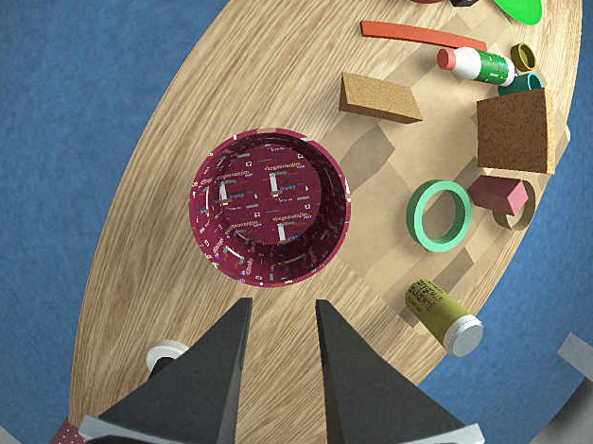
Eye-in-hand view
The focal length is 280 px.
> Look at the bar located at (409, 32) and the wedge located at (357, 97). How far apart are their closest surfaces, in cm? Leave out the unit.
5.8
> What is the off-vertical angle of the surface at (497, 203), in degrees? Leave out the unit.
0
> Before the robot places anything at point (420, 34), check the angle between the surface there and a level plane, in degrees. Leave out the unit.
0
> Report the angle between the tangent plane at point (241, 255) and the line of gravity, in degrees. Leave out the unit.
1
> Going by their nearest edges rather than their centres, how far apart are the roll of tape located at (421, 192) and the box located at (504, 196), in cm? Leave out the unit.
1.7
